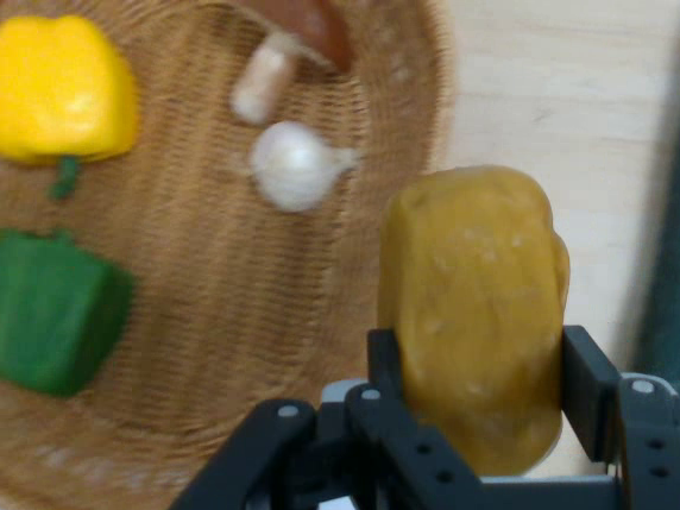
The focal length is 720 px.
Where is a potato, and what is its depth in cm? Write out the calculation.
Location: (473, 312)
Endpoints: (378, 315), (562, 324)
Size in the image = sqrt((562 - 378)^2 + (324 - 315)^2) = 184 px
Real size: about 5.0 cm
Distance from the camera = focal length * real size / size in the image = 720 * 5.0 / 184 = 19.6 cm
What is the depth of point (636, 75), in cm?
43.6
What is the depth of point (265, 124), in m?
0.424
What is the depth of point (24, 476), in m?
0.355
